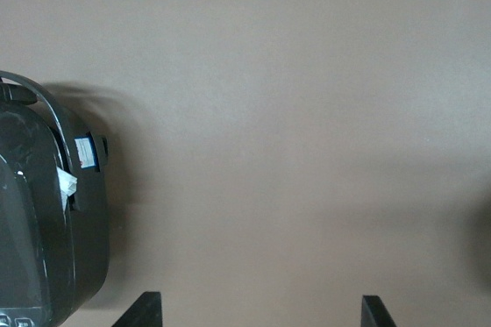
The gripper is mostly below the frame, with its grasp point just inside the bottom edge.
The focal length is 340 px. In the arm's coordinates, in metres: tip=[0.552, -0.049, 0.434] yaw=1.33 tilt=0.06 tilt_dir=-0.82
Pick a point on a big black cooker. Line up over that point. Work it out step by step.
Big black cooker: at (44, 233)
Spot straight below the gripper: (286, 186)
Offset right in the picture ≈ -0.321 m
Offset up in the picture ≈ -0.036 m
Picture right, in the arm's axes = (cos(yaw), sin(yaw)) = (cos(1.33), sin(1.33)) = (0.238, 0.971)
Picture up, in the arm's axes = (-sin(yaw), cos(yaw)) = (-0.971, 0.238)
Move = offset right × picture right + offset up × picture up = -0.321 × (0.238, 0.971) + (-0.036) × (-0.971, 0.238) = (-0.041, -0.320) m
Target = tip + move = (0.552, -0.049) + (-0.041, -0.320) = (0.511, -0.369) m
Length of the move = √((-0.041)² + (-0.320)²) = 0.323 m
Lined up before moving (within 0.02 m)? 0.323 ≥ 0.02, so no
